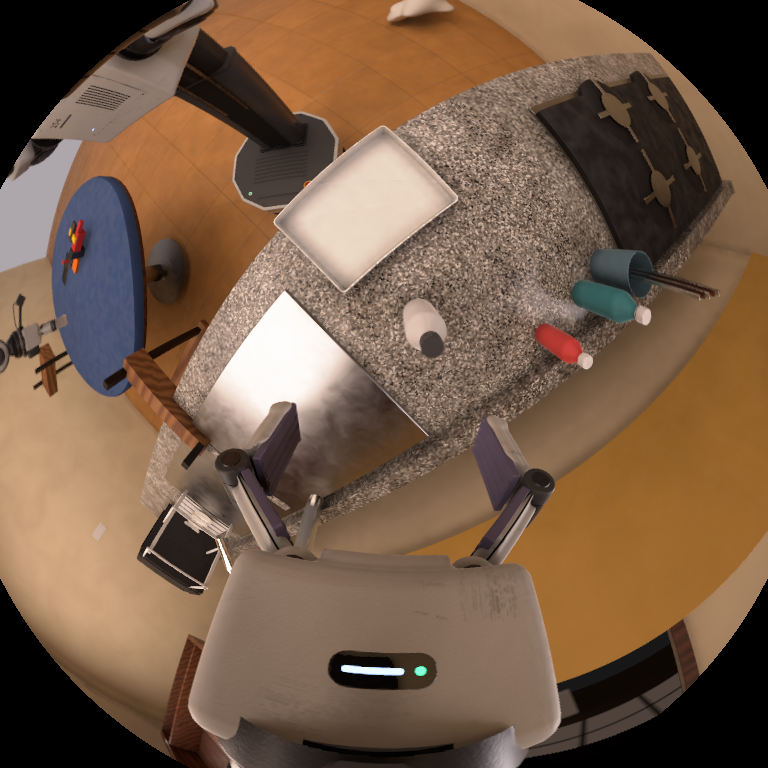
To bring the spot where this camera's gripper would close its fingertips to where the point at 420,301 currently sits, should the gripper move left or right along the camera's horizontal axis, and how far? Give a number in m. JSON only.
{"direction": "right", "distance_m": 0.068}

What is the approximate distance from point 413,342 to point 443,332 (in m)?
0.05

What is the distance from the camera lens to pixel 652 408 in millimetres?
539

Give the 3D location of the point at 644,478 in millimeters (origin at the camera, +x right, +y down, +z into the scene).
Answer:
(760, 276, 445)

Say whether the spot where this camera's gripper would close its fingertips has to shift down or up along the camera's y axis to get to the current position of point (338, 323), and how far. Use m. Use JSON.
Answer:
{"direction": "up", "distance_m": 0.156}

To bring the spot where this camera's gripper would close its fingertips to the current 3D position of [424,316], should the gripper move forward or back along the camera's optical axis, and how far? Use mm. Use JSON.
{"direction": "forward", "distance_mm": 250}

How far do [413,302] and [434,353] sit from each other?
18.7 cm

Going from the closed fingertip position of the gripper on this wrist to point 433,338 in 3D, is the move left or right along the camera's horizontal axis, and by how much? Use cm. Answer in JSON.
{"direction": "right", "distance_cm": 6.3}

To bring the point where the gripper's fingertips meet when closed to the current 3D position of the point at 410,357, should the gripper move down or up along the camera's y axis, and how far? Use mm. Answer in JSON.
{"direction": "up", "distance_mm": 83}

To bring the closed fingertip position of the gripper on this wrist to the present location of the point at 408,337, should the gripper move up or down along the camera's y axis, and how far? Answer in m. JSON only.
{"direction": "up", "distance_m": 0.097}

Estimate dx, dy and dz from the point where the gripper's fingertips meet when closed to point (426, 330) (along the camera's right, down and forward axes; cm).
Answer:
(5.9, -10.1, 23.3)

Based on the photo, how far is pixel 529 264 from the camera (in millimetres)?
465

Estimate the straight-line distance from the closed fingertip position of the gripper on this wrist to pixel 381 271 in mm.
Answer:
442

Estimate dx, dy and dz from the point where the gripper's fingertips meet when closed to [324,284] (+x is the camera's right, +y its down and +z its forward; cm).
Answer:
(-12.8, -23.4, 37.8)

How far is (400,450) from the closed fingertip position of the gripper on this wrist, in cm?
57.8

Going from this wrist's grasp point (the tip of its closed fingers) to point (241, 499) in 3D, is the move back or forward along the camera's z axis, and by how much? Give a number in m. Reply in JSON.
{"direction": "back", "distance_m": 0.056}

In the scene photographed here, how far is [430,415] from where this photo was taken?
651 mm

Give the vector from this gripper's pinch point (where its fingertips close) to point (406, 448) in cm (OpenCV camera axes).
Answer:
(5.8, 15.1, 55.0)

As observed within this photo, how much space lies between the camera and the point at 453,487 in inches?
46.10
